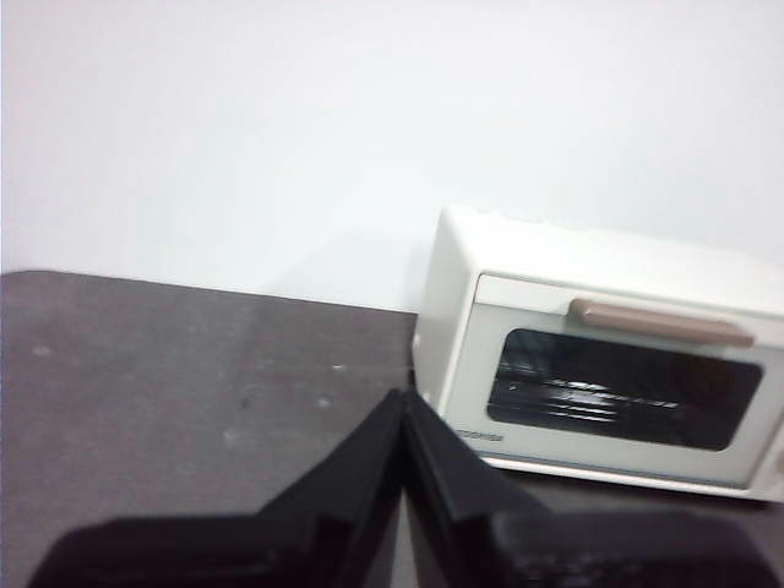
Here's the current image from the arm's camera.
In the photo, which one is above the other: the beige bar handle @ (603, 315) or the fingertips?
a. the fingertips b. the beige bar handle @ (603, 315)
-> b
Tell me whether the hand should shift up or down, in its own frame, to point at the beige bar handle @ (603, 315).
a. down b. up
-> a
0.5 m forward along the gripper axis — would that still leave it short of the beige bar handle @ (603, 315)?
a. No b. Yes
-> a
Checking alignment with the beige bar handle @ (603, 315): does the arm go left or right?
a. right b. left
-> a
